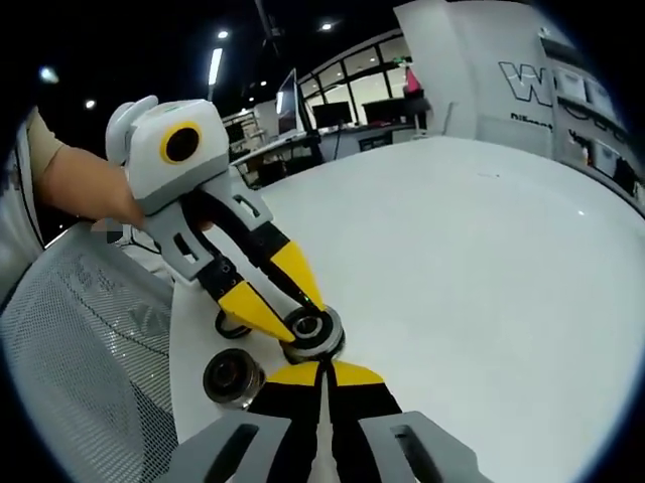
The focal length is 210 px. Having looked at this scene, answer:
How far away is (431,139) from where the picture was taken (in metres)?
0.734

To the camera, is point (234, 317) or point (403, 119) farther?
point (403, 119)

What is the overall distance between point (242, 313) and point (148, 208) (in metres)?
0.091

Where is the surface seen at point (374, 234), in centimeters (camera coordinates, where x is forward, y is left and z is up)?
(22.9, -5.4, 2.3)

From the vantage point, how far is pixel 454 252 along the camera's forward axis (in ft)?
0.572

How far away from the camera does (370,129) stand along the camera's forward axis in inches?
62.96

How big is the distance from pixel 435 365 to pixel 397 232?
150mm

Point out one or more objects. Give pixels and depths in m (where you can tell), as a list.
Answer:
- mesh chair [90, 331]
- held wheel [313, 329]: 0.126 m

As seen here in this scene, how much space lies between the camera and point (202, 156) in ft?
0.343

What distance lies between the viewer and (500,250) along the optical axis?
158 mm

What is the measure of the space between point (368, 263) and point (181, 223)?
156 mm

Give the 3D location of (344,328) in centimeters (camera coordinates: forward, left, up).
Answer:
(14.3, -1.3, -5.1)

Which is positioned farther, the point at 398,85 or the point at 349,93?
the point at 349,93

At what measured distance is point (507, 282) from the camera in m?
0.128

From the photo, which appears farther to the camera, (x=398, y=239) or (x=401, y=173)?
(x=401, y=173)

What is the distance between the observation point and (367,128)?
159.5 cm

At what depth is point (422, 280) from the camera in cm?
15.9

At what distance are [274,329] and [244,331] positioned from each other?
59 mm
